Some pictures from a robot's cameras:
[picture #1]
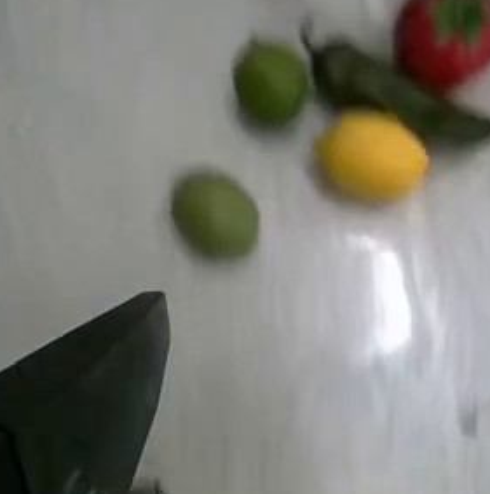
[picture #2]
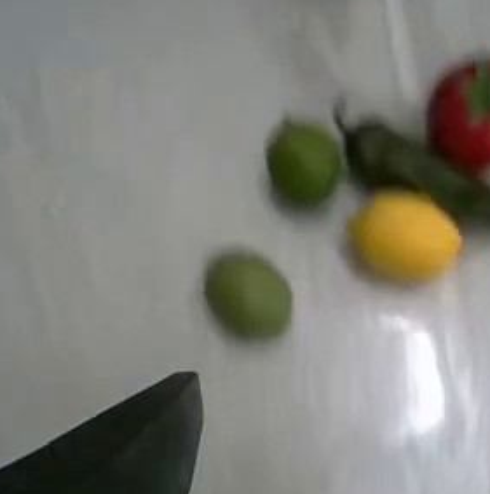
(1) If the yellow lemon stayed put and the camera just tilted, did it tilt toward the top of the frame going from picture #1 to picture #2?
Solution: Yes.
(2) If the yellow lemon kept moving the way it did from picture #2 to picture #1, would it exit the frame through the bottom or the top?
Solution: The top.
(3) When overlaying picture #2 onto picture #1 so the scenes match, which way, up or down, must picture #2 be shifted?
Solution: Up.
